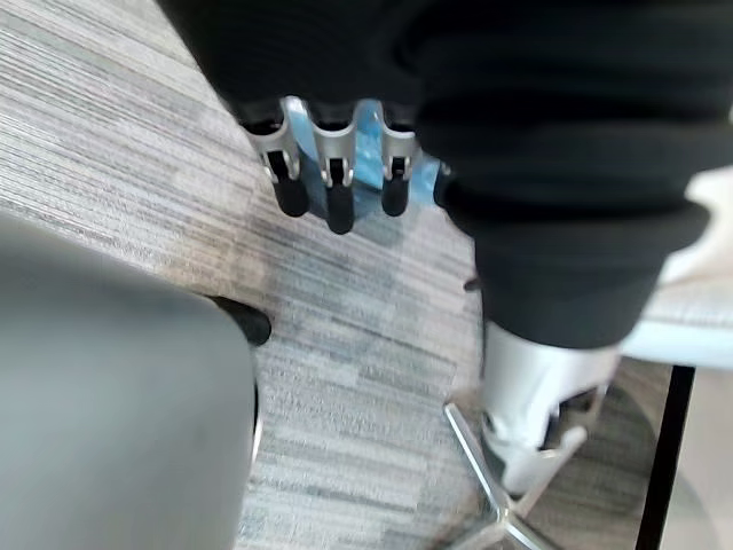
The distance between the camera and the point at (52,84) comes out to 45.9 cm.
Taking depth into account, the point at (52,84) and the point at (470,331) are 75.3 cm apart.
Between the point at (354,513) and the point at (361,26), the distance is 68.3 cm.
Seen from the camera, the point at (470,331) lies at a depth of 67.6 cm.
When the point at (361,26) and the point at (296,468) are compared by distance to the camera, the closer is the point at (361,26).
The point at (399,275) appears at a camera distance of 62.9 cm.
